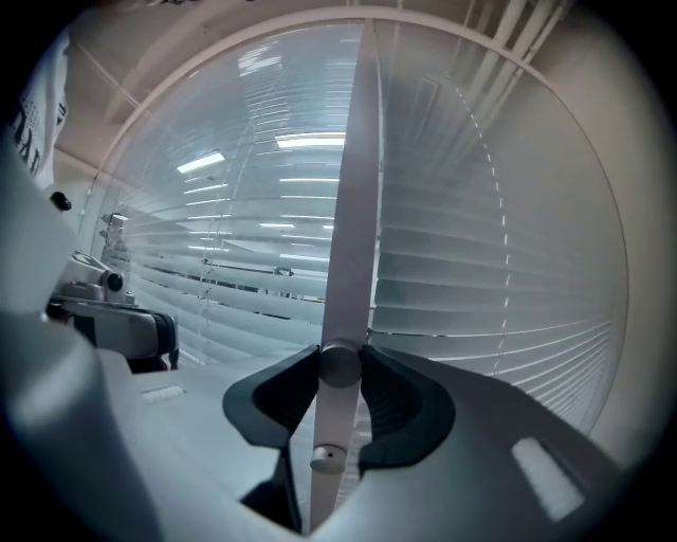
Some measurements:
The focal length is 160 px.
Which would the camera see as farther away: the round grey knob at pixel (340, 365) or pixel (352, 125)? pixel (352, 125)
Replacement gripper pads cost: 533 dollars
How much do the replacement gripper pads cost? The replacement gripper pads cost 533 dollars.
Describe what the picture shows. A fisheye view past a gripper with black jaws shows white slatted blinds behind glass, a vertical bar with round grey fittings, and part of a machine on the left.
whats closer to the camera pixel (347, 348) or pixel (438, 285) pixel (347, 348)
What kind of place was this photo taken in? Indoors, by an interior window
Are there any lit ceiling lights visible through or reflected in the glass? Yes, there are.
Tell me the distance from the viewpoint to pixel (398, 198). Give it in millimeters. Roughly is fine. Digits only. 145
